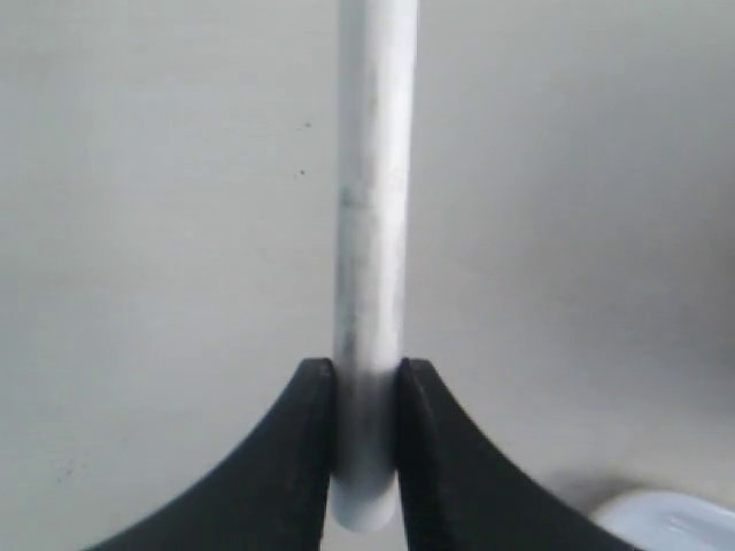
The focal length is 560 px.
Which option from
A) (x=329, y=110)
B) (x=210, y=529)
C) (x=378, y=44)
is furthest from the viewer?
(x=329, y=110)

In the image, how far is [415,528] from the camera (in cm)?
9.1

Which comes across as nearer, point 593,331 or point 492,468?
point 492,468

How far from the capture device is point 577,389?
0.200 metres

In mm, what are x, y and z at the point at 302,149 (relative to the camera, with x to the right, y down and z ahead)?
(-21, -34, 192)

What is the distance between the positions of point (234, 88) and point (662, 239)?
155 millimetres

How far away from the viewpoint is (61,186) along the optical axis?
0.627 ft

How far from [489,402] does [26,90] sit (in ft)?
0.619

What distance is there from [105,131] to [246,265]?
6.4cm

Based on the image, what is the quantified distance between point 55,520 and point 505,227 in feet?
0.615

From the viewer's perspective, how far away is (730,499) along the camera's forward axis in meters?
0.203

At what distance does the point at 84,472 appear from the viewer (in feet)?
0.651

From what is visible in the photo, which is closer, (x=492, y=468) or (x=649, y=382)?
(x=492, y=468)

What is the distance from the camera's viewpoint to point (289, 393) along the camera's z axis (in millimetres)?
98

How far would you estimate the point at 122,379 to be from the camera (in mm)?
196

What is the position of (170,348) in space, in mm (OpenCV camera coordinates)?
(-67, 34, 196)

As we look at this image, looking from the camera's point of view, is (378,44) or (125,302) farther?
(125,302)

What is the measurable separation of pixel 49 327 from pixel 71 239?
31mm

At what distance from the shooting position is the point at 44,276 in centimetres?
19.3

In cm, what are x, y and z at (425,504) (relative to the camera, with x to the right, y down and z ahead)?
(0.9, 3.6, 8.0)

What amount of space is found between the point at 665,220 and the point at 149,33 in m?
0.185

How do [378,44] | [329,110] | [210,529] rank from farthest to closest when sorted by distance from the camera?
[329,110] > [378,44] > [210,529]

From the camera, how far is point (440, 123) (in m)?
0.192
